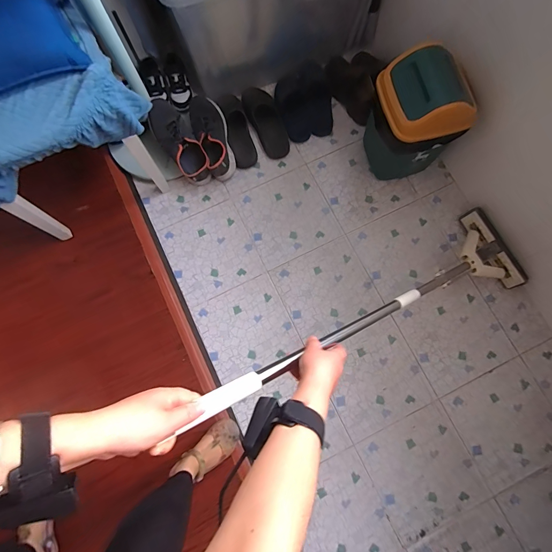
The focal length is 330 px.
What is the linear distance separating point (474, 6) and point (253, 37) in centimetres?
70.6

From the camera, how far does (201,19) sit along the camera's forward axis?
0.976m

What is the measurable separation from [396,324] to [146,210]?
0.984 meters

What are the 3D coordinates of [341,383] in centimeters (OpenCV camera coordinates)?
(20.9, 34.7, 105.6)

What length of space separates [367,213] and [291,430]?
3.243ft

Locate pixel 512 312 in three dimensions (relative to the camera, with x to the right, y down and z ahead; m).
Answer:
(0.818, 0.127, 1.135)

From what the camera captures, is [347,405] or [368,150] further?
[368,150]

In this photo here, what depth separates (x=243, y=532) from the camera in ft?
0.866

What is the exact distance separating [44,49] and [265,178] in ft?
2.296

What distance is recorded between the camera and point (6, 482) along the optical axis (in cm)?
26.3

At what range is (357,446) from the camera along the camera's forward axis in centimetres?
101.5

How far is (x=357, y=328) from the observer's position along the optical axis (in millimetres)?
593

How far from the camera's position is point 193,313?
1.117 m

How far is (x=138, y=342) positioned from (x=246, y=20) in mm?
1081

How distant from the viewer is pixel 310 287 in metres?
1.131

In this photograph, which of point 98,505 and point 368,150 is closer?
point 98,505

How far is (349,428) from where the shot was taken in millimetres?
1024

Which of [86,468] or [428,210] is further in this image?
[428,210]

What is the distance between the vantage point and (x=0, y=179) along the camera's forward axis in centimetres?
81.3

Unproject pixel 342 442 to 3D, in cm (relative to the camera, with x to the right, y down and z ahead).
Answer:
(20.7, 51.5, 101.7)

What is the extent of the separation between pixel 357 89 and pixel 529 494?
4.808 feet
